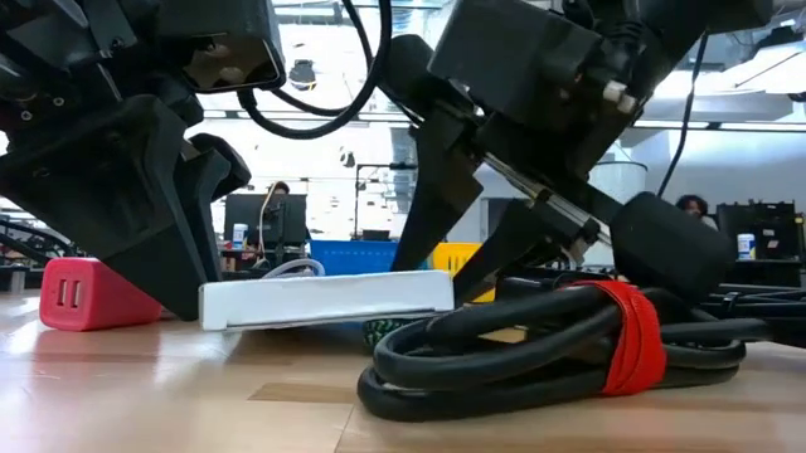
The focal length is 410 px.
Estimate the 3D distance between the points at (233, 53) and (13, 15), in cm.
7.4
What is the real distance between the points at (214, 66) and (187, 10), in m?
0.028
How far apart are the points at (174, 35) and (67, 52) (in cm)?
3.6
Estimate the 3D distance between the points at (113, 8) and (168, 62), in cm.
2.7
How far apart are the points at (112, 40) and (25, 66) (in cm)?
3.3
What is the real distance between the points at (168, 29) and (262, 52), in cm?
3.6
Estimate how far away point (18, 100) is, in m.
0.124
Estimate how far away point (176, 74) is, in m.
0.184
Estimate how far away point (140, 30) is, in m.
0.157
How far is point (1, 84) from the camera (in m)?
0.117
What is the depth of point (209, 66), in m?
0.182
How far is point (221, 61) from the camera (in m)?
0.179
